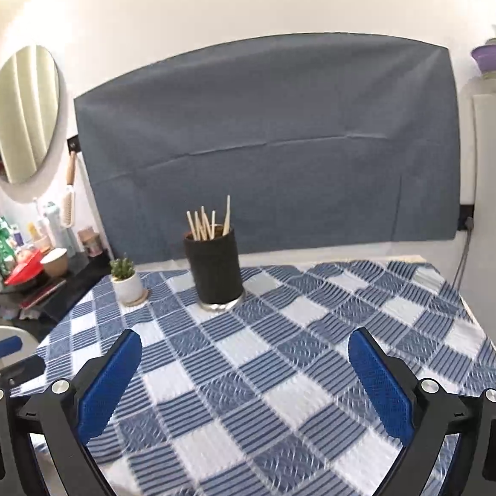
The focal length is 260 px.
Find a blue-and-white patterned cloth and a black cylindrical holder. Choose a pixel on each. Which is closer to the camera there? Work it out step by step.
Blue-and-white patterned cloth: at (245, 414), depth: about 32.4 cm
Black cylindrical holder: at (215, 264), depth: about 52.2 cm
Depths: 32.4 < 52.2
Closer: blue-and-white patterned cloth
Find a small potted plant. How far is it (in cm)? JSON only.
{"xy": [127, 283], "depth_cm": 59.8}
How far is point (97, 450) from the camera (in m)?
0.266
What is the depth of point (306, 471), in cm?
23.0
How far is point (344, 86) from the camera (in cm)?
52.6
